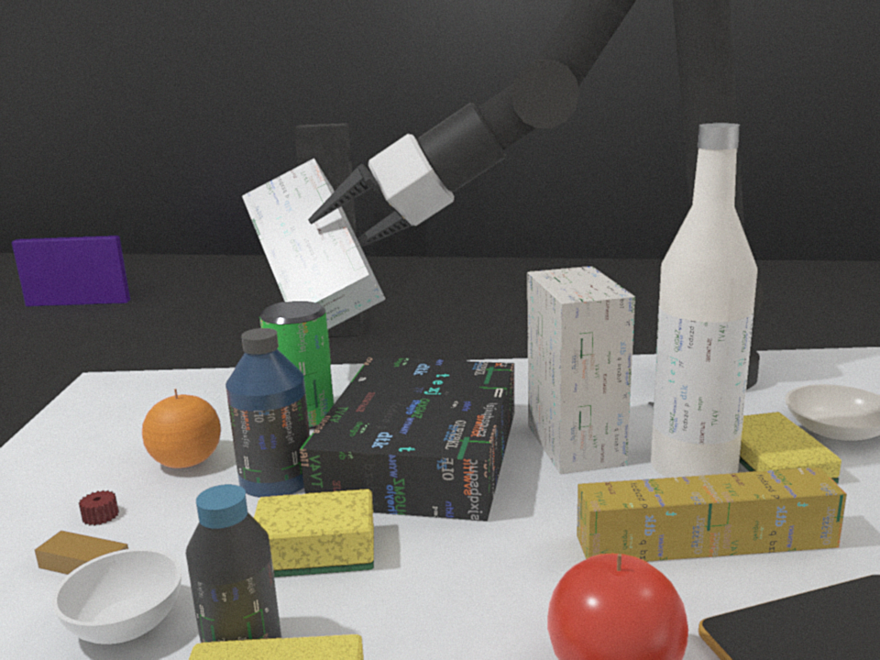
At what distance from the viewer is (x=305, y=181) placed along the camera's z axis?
921 mm

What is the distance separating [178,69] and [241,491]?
154.80 inches

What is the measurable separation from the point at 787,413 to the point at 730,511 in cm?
27.8

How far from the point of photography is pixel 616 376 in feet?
2.321

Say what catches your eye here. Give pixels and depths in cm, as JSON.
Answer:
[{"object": "gear", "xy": [98, 508], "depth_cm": 67.6}, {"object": "sponge", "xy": [319, 532], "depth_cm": 59.4}]

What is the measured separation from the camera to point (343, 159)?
278.8 centimetres

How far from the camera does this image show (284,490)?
71.2 cm

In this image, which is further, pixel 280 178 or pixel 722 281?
pixel 280 178

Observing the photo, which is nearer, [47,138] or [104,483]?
[104,483]

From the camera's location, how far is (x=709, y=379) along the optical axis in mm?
670

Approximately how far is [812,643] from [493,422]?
0.972ft

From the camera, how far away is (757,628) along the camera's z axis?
521 mm

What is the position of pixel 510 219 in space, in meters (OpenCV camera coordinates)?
(0.341, -0.538, 3.943)

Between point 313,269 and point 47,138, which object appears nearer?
point 313,269

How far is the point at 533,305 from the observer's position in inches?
30.00

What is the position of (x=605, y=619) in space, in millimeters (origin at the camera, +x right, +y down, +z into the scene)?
(92, 161, 452)

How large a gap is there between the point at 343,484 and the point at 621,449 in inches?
9.95

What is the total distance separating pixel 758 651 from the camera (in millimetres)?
502
